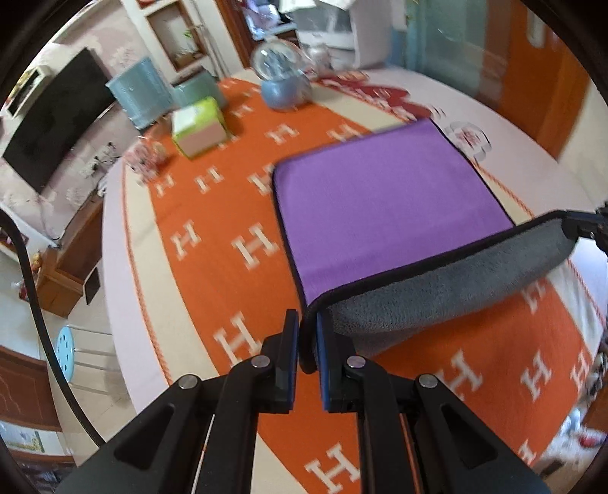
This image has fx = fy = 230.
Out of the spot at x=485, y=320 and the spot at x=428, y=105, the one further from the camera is the spot at x=428, y=105.
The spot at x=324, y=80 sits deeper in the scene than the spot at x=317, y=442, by 11.0 inches.
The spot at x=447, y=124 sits 12.4 inches from the camera.
